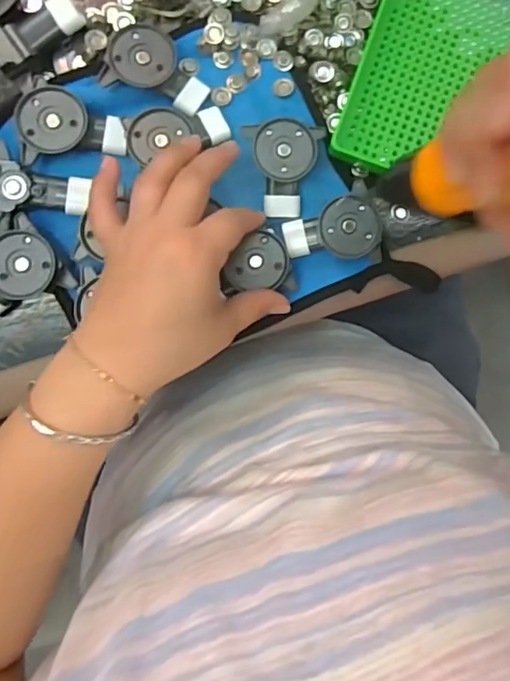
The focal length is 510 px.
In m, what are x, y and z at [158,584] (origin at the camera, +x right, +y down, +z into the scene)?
(-0.044, 0.116, 0.292)

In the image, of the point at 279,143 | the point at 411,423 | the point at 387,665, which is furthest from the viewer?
the point at 411,423

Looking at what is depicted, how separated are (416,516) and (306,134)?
0.235 metres

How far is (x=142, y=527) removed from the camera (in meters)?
0.335

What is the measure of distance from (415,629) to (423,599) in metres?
0.012

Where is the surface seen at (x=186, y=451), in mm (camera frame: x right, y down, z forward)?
(-42, 67, 368)

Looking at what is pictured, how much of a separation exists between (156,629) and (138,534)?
0.074m

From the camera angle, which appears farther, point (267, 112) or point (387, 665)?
point (267, 112)

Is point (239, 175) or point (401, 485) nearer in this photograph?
point (401, 485)

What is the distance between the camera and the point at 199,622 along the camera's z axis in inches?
10.13

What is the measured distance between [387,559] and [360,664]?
0.138 ft

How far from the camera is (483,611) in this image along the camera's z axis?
22.8 centimetres

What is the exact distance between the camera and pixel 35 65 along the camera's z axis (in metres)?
0.335

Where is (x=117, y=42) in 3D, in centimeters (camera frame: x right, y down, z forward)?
(-8.9, -19.7, 31.2)

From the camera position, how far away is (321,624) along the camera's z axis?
0.243m

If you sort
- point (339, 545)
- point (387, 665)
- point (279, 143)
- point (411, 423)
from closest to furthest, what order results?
point (387, 665), point (339, 545), point (279, 143), point (411, 423)

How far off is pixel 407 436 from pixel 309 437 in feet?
0.232

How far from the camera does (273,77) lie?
329 millimetres

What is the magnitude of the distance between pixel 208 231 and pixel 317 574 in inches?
6.89

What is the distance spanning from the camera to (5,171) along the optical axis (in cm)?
33.0

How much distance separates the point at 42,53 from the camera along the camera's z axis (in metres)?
0.332

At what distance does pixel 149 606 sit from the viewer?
0.921 ft

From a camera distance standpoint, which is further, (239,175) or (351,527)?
(239,175)
